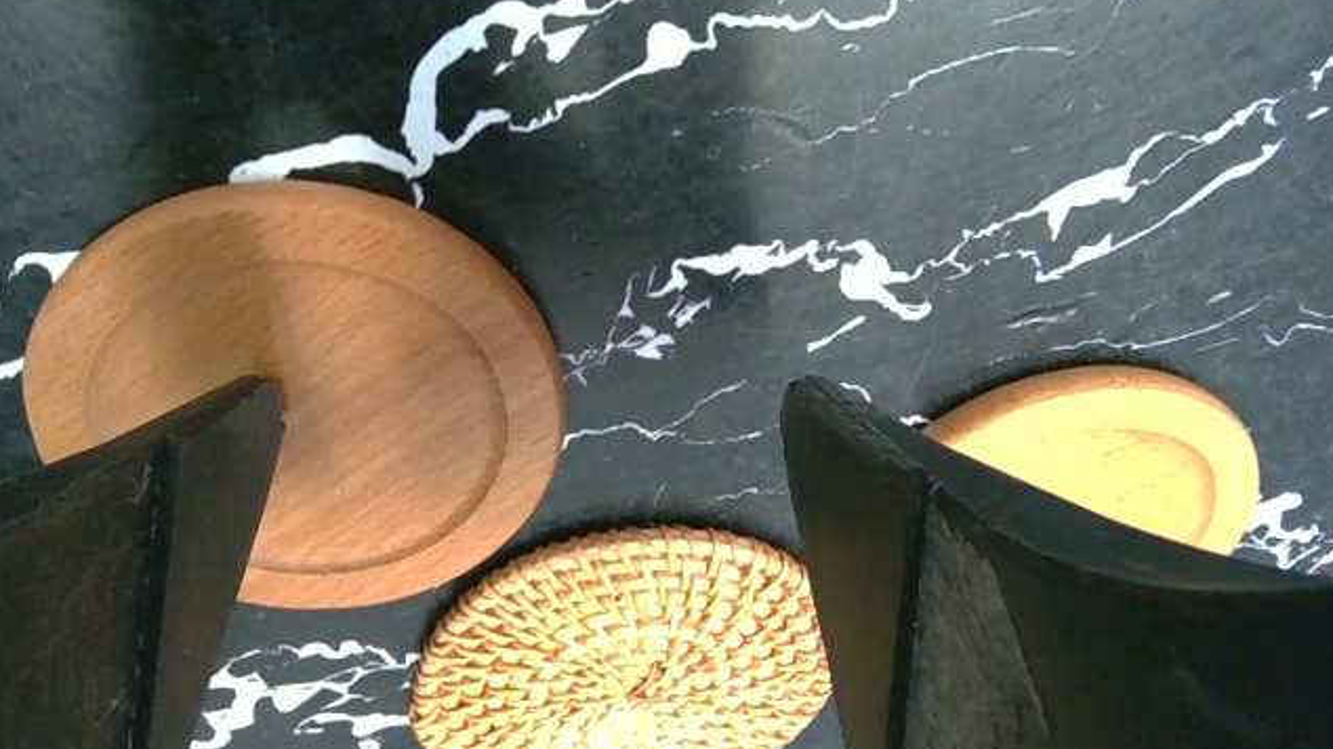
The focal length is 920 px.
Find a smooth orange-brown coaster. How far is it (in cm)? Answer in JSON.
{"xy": [299, 285], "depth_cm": 14.3}
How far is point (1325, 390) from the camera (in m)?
0.186
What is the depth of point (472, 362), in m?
0.154
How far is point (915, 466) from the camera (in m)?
0.100
